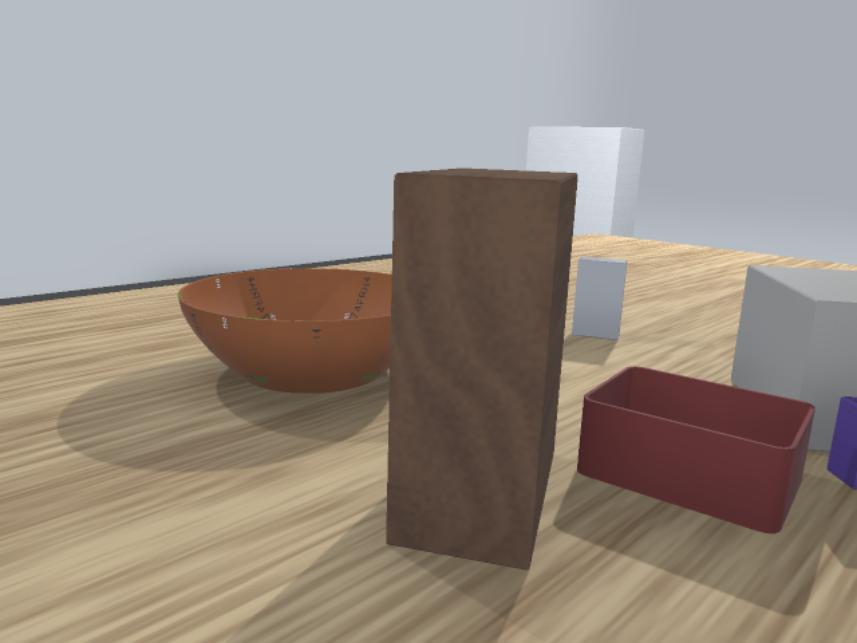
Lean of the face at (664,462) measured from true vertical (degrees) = 0 degrees
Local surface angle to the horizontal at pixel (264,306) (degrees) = 57 degrees
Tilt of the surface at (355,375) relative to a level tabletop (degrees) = 47 degrees
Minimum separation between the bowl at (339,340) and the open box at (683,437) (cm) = 11 centimeters
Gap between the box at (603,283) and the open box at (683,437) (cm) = 18 centimeters
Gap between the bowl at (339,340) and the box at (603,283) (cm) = 13 centimeters
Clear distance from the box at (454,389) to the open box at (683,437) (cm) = 1 centimeter
